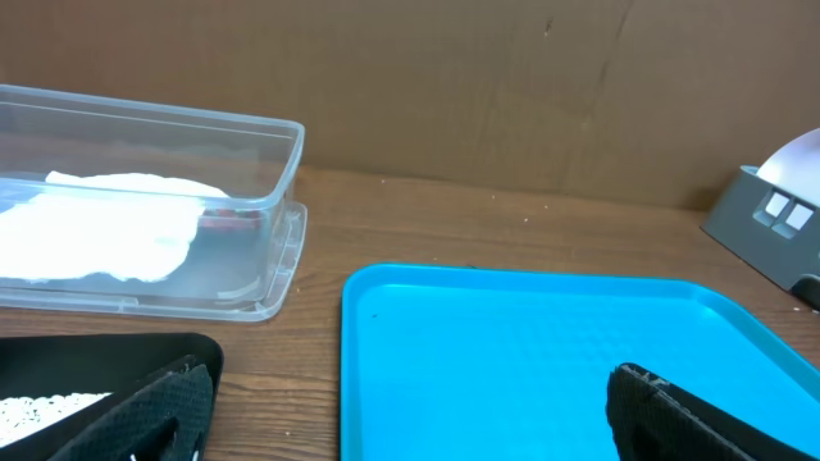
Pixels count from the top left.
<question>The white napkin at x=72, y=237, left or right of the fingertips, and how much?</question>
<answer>left 24.0 cm</answer>
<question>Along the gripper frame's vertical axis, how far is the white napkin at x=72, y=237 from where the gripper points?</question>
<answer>down 6.0 cm</answer>
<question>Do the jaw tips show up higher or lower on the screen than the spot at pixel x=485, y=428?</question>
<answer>higher</answer>
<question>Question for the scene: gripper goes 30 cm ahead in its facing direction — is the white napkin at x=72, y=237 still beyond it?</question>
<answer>nope</answer>
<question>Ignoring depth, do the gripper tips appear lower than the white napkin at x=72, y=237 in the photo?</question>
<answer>yep</answer>
